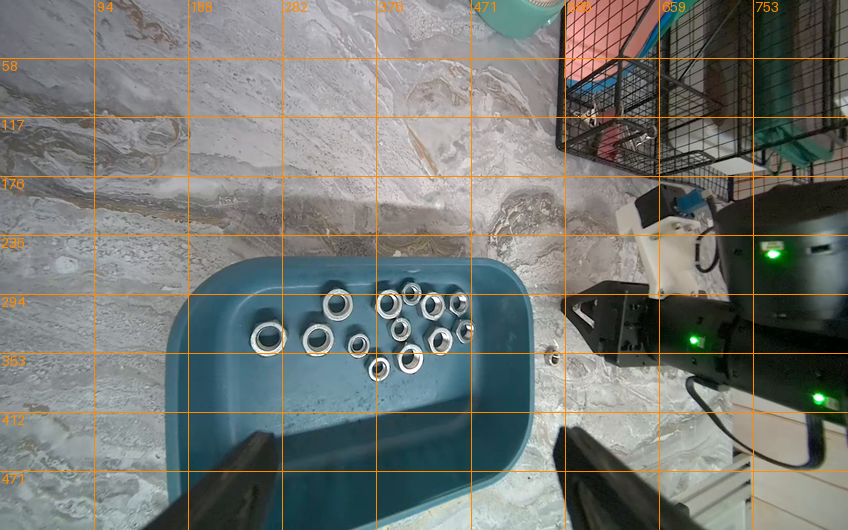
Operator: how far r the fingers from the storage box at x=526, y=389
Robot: Around 7.2in, I'd say.
